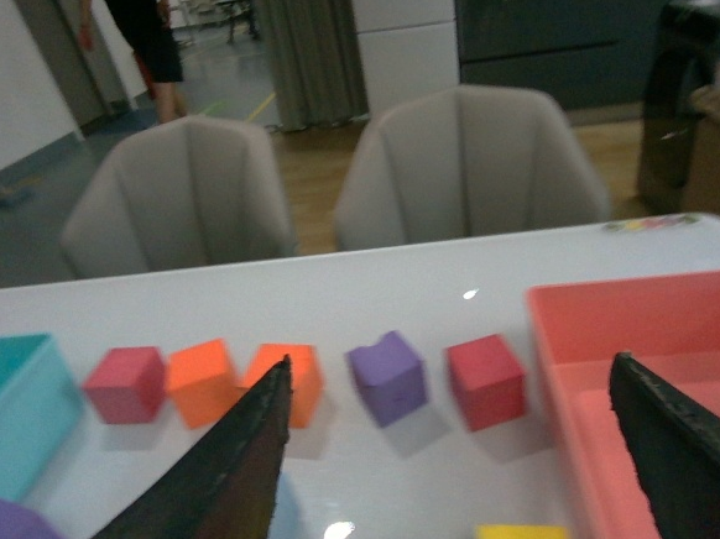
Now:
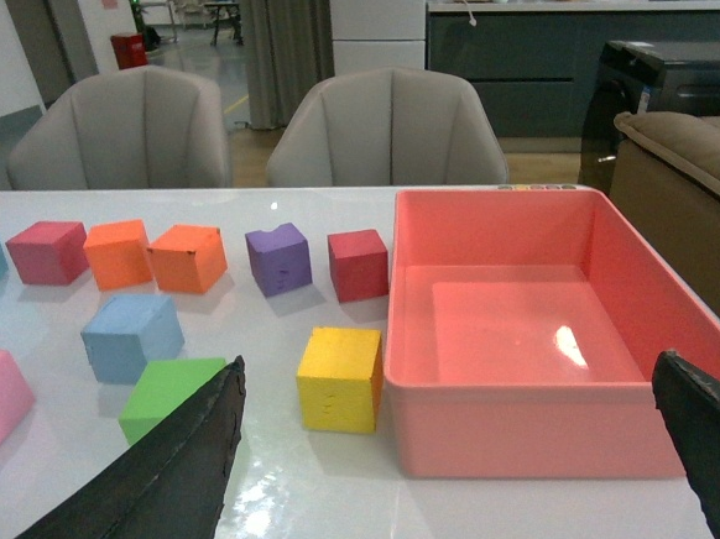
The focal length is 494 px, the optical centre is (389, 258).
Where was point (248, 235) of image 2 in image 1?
[350, 354]
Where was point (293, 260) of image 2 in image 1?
[408, 385]
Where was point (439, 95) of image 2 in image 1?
[514, 117]
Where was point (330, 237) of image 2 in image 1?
[449, 351]
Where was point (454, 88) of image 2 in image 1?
[531, 107]
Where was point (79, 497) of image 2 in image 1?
on the gripper
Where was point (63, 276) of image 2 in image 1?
[146, 413]
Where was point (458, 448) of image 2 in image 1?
out of view
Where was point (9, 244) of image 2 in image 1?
[87, 388]
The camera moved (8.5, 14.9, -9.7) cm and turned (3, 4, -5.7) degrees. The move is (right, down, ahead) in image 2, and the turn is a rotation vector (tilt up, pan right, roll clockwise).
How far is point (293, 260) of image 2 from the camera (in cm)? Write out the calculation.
Match in image 1: (408, 385)
Lens distortion: small
Without the rotation = (408, 385) rotated by (-3, -4, 5.7) degrees = (359, 413)
Shift in y = 413 − 260 = 153 px
Pixels from centre = 413 − 258 = 155 px
Depth = (focal length × move down − pixels from centre × move ahead) / shift = (494 × 14.9 − 155 × (-9.7)) / 153 = (7360.6 − (-1503.5)) / 153 = 8864.1 / 153 = 57.9 cm
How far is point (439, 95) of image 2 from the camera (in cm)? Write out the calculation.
Match in image 1: (514, 117)
Lens distortion: small
Without the rotation = (514, 117) rotated by (-3, -4, 5.7) degrees = (488, 158)
Shift in y = 158 − 95 = 63 px
Pixels from centre = 158 − 258 = -100 px
Depth = (focal length × move down − pixels from centre × move ahead) / shift = (494 × 14.9 − (-100) × (-9.7)) / 63 = (7360.6 − 970) / 63 = 6390.6 / 63 = 101.4 cm
